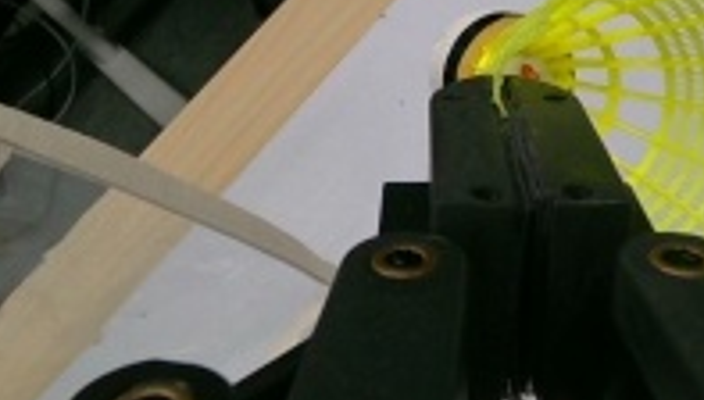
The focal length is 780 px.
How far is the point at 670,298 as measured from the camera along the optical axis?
6.7 cm

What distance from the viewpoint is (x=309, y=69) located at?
0.416 m

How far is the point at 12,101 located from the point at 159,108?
468mm

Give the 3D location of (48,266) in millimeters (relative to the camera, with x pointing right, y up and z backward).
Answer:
(-149, -32, -409)

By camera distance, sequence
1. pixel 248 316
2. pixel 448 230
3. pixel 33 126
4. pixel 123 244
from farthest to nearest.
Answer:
pixel 123 244
pixel 248 316
pixel 33 126
pixel 448 230

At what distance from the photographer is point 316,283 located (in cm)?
31.7

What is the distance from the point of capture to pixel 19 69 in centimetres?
185.8

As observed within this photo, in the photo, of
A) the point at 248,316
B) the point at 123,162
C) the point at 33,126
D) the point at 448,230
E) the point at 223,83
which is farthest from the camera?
the point at 223,83

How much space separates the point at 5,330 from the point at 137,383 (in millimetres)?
364

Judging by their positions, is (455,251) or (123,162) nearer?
(455,251)

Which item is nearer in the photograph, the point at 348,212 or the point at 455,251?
the point at 455,251

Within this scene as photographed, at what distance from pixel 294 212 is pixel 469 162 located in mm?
250

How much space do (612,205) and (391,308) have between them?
0.028 m

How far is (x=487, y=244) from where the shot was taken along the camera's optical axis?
0.086 m

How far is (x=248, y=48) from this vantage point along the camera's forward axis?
45.3cm

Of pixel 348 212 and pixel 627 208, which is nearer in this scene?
pixel 627 208

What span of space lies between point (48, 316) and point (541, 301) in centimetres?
34.5

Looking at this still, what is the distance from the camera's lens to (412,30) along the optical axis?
36.3cm

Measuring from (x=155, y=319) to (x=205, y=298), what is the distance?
2.5cm

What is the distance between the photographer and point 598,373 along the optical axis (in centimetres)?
8.6

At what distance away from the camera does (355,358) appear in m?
0.065

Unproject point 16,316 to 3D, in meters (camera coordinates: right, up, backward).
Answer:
(-0.160, -0.055, -0.400)

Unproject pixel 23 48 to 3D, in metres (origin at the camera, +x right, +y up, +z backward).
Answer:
(-0.760, 0.359, -1.894)
